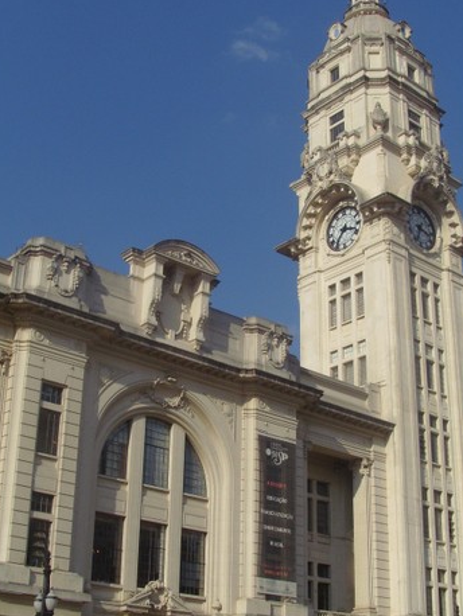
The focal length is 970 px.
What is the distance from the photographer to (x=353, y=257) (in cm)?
5618

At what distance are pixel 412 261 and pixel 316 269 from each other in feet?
19.4

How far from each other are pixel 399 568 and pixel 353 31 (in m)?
35.6

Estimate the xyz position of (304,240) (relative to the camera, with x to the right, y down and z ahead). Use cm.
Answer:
(449, -415, 5932)

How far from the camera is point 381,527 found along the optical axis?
4825 centimetres

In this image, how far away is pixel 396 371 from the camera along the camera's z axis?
5148 centimetres

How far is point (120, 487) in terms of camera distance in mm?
39173

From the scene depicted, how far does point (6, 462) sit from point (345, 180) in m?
29.0

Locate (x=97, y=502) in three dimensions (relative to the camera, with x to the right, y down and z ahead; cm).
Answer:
(-529, 768, 3811)

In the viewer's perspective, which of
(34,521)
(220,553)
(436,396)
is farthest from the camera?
(436,396)

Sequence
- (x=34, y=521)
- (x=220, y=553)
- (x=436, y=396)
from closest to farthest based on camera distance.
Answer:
(x=34, y=521), (x=220, y=553), (x=436, y=396)

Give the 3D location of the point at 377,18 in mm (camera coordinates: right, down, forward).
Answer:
(9710, -19264, 64883)

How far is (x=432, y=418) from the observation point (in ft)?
175

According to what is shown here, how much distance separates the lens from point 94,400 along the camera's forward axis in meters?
39.0

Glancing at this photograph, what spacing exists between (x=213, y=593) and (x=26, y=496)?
10123 mm

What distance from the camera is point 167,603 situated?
1505 inches

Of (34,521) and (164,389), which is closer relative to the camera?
(34,521)

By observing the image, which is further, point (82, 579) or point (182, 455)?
point (182, 455)

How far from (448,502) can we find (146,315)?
69.3 ft

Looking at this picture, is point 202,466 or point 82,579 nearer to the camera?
point 82,579

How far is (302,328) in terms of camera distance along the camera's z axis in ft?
192

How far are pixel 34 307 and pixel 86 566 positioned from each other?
33.0 feet

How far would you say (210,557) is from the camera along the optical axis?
4110 cm
